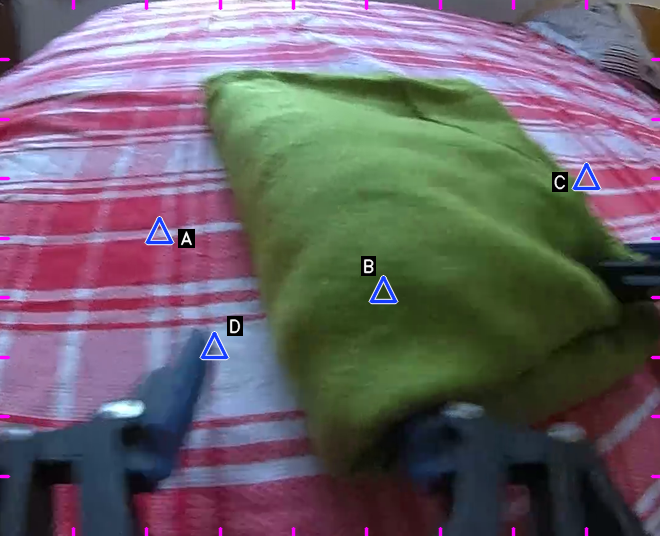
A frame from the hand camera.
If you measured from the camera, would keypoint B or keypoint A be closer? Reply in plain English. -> Keypoint B, it seems.
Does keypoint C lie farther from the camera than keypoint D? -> yes
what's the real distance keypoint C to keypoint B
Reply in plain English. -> Looks like 33.1 centimetres.
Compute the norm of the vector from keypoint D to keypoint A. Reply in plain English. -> Best guess: 8.2 centimetres.
